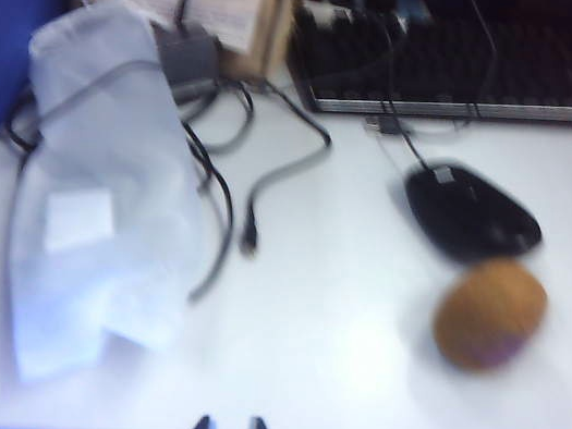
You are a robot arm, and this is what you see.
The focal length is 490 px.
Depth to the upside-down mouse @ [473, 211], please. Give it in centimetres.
around 34.3 centimetres
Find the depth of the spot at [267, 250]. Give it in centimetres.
around 33.3 centimetres
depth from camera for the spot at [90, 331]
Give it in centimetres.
around 22.1 centimetres
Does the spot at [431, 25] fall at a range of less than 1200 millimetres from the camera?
yes
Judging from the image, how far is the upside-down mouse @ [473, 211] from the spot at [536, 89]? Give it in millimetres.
around 244 millimetres
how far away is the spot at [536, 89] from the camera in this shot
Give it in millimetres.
around 511 millimetres
